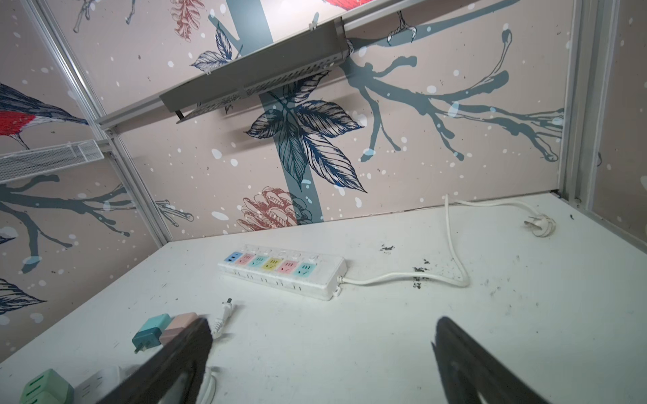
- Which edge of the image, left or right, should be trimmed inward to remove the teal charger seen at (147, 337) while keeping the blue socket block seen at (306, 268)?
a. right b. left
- b. left
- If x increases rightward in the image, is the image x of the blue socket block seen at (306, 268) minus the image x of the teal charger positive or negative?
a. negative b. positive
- b. positive
